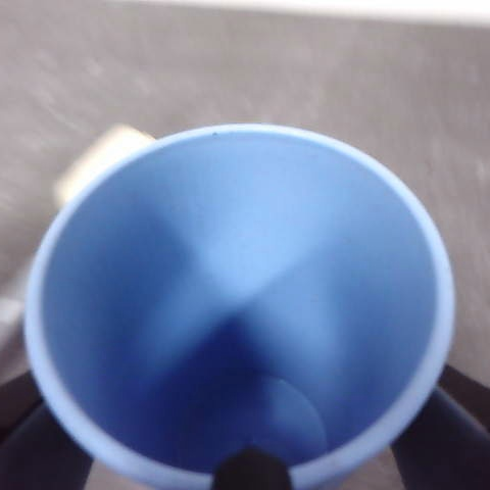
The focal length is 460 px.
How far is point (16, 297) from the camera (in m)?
0.301
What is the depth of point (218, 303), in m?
0.138
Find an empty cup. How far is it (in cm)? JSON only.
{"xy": [237, 296], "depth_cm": 13.8}
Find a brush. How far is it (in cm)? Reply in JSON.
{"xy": [90, 162], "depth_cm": 32.8}
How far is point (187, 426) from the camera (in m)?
0.151
